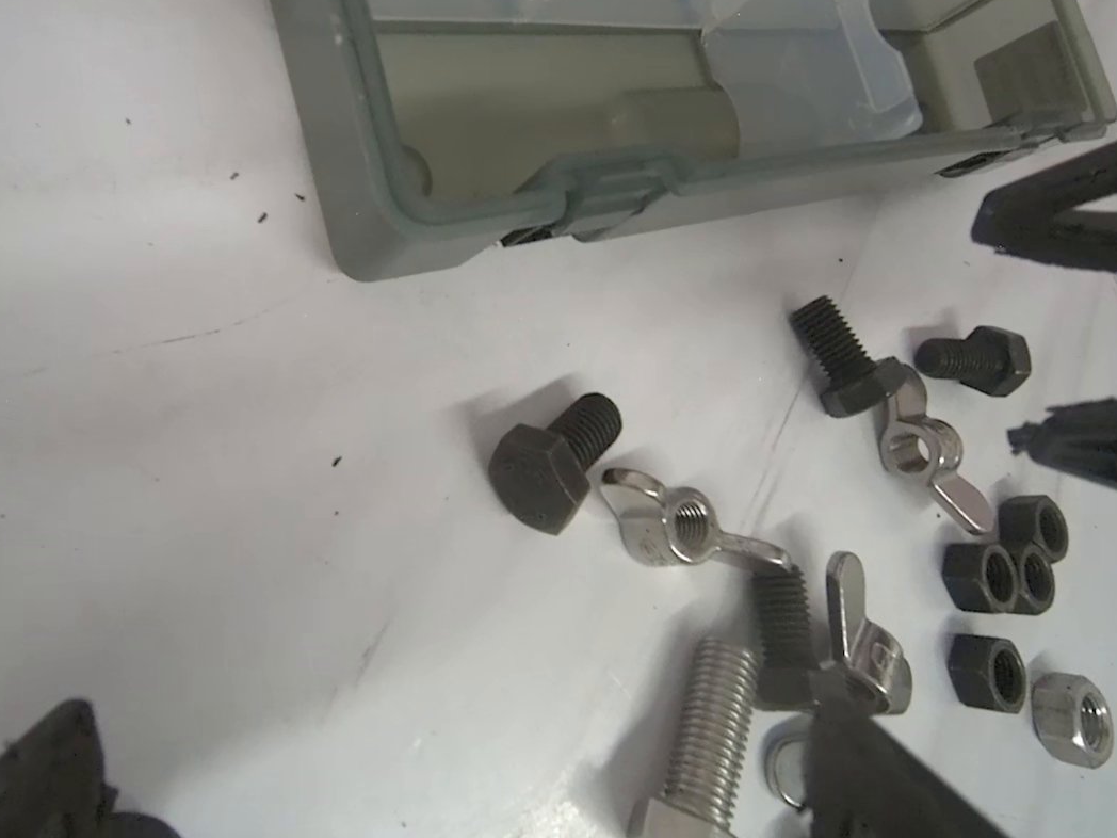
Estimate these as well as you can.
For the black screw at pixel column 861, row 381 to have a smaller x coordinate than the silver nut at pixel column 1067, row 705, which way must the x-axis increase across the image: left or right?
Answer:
right
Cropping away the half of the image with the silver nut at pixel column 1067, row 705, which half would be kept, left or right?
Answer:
left
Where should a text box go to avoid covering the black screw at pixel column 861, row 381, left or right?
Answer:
left
